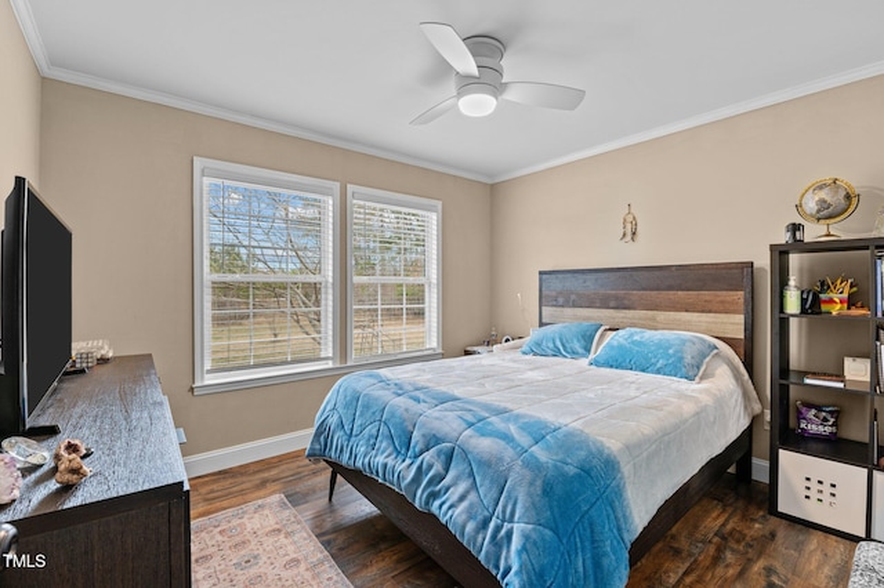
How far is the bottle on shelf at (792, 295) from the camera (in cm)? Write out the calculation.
Opposite edges: (792, 275), (792, 314)
True size ≈ 23.0 cm
Apparent size = 314 − 275 = 39 px
Focal length ≈ 420 px
Depth = focal length × true size / apparent size = 420 × 23.0 / 39 = 247.7 cm
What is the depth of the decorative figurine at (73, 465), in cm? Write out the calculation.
Opposite edges: (73, 438), (73, 486)
True size ≈ 9.8 cm
Apparent size = 486 − 438 = 48 px
Depth = focal length × true size / apparent size = 420 × 9.8 / 48 = 85.8 cm
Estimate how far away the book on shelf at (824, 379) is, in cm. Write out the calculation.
Opposite edges: (803, 377), (844, 382)
True size ≈ 24.1 cm
Apparent size = √((844 − 803)² + (382 − 377)²) = 41 px
Depth = focal length × true size / apparent size = 420 × 24.1 / 41 = 246.9 cm
